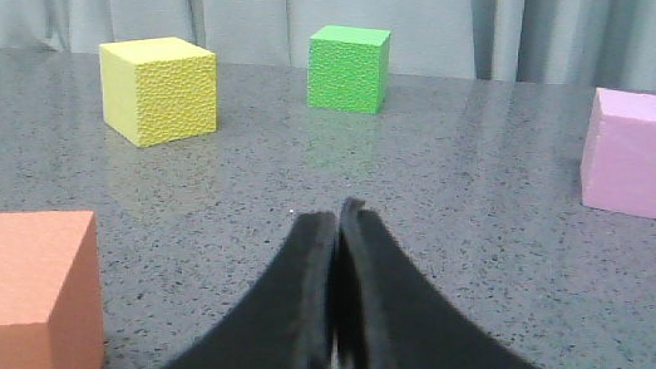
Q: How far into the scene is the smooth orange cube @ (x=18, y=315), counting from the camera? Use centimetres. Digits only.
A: 15.9
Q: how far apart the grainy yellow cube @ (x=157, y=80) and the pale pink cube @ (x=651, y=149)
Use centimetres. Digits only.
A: 30.8
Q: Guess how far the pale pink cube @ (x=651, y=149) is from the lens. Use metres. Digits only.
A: 0.351
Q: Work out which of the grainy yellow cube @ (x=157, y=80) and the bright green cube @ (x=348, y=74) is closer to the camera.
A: grainy yellow cube
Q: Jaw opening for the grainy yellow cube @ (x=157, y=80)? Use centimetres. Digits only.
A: 8.2
